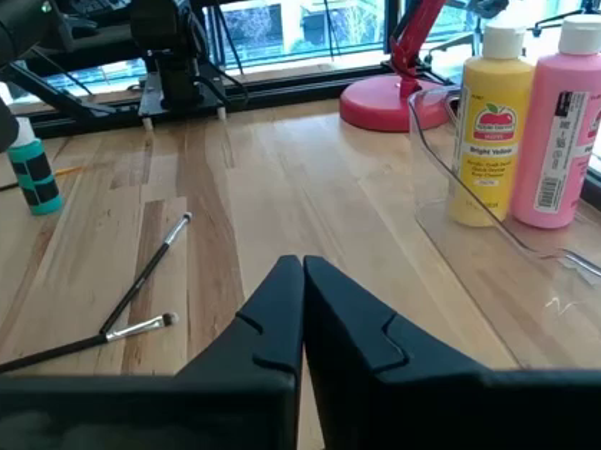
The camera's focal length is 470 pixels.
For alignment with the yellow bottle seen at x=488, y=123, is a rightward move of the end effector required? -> yes
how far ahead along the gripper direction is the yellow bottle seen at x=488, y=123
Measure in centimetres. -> 25.2 centimetres
